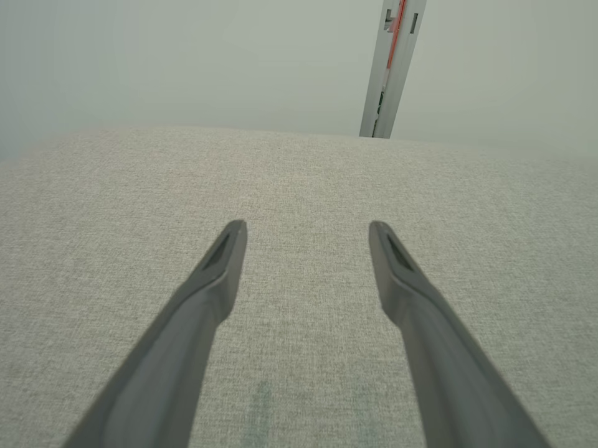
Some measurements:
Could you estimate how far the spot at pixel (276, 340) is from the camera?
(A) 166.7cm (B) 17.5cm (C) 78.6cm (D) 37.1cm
B
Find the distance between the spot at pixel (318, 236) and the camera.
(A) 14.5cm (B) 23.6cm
B
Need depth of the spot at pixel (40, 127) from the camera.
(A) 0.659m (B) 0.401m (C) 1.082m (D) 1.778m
A
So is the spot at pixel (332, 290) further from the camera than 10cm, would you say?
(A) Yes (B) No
A
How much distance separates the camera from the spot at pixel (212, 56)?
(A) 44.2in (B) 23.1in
B
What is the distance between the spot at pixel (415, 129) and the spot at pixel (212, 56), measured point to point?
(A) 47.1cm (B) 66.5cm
A
